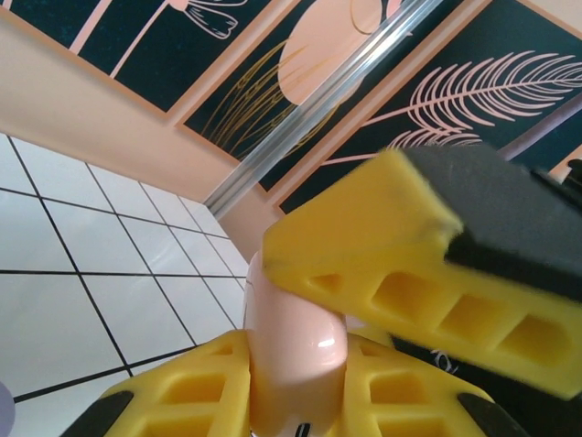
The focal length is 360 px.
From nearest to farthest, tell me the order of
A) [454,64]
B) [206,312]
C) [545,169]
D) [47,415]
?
[47,415] → [206,312] → [545,169] → [454,64]

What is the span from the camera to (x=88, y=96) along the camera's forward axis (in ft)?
1.506

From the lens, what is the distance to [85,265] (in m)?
0.345

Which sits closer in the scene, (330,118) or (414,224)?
(414,224)

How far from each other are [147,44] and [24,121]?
17.5cm

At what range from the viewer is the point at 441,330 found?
0.067 meters

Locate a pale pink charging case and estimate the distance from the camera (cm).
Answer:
[291, 356], 6.9 cm

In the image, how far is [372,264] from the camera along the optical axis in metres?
0.063

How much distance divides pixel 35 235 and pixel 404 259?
14.19 inches

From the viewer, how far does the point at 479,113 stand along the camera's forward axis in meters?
0.680

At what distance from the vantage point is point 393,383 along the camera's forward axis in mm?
70

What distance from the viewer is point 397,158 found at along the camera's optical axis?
0.074 meters

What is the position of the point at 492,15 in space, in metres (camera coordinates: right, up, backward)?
(0.393, 0.395, -0.701)

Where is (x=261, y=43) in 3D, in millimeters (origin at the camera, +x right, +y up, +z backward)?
(-48, 280, -579)

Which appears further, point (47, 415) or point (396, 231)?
point (47, 415)

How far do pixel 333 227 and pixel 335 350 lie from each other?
0.024 m

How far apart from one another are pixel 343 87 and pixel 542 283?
2.536ft

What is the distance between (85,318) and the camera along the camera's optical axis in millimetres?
298
